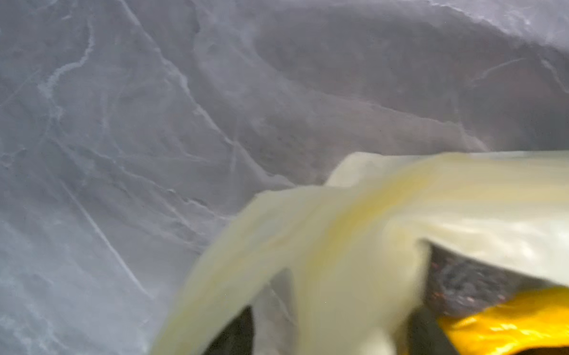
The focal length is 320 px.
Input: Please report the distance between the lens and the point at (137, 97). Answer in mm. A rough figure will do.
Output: 177
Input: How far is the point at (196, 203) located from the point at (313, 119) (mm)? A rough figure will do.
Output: 76
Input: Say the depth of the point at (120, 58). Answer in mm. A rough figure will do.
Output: 177
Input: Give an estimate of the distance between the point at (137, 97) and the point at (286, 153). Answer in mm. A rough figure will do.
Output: 81
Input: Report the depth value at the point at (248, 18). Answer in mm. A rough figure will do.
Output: 185
